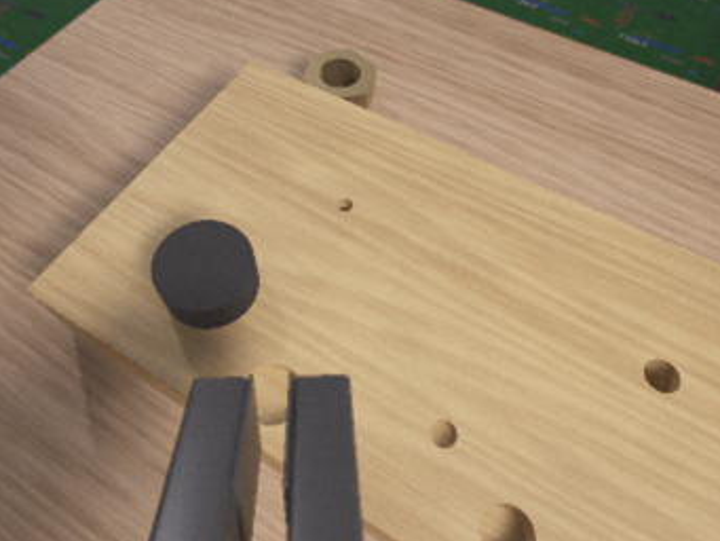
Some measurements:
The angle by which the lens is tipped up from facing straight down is 28°.
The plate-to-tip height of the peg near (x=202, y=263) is 14 mm.
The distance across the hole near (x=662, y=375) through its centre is 11 mm.
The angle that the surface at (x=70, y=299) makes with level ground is 0°.
